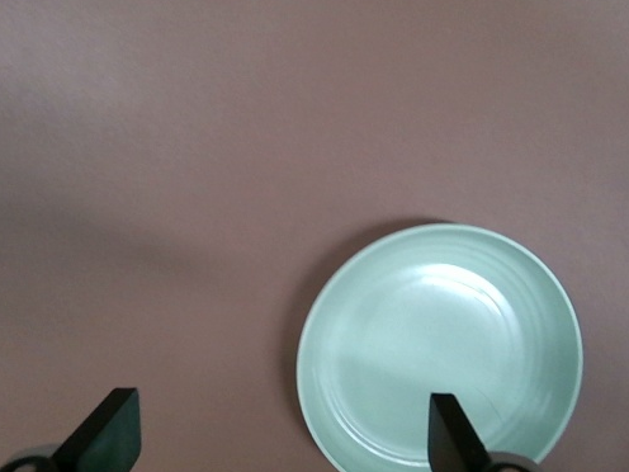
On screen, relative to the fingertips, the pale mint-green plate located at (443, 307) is higher.
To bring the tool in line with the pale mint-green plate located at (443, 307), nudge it right.
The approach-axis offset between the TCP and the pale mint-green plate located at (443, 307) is 18.3 cm.
